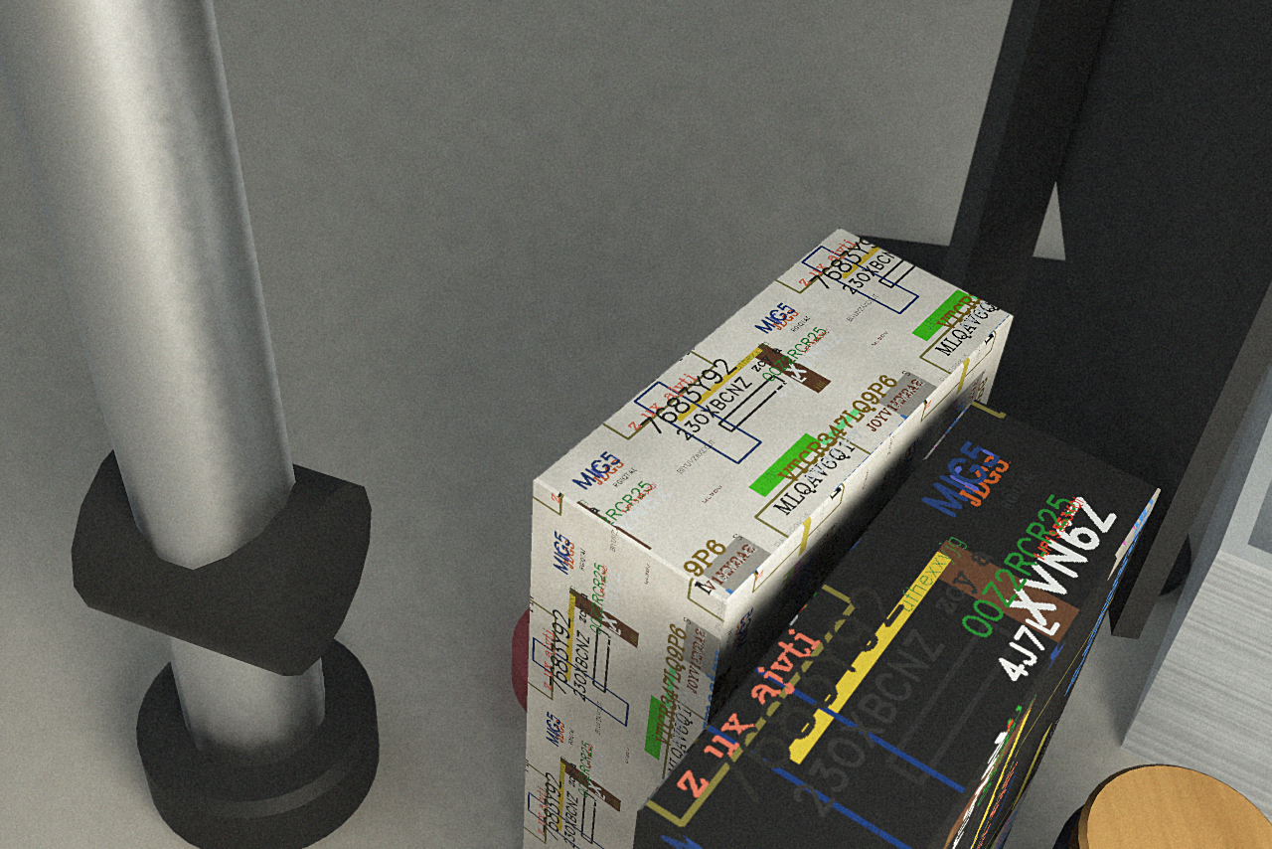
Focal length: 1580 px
[request] Which is farther away in this picture, the point at (1200, 806) or the point at (995, 393)?
(a) the point at (995, 393)
(b) the point at (1200, 806)
[reply] a
[request] Which is farther away in this picture, the point at (692, 785) or the box at (725, 517)?
(a) the box at (725, 517)
(b) the point at (692, 785)
[reply] a
[request] Which is farther away in this picture, the point at (117, 194) or the point at (523, 650)?
(a) the point at (523, 650)
(b) the point at (117, 194)
[reply] a
[request] Which is farther away in this picture, the point at (99, 184) or the point at (1200, 786)?
(a) the point at (99, 184)
(b) the point at (1200, 786)
[reply] b
[request] what is distance between the box at (725, 517) and the point at (99, 184)
(a) 0.022 m
(b) 0.044 m
(c) 0.087 m
(d) 0.172 m
[reply] d
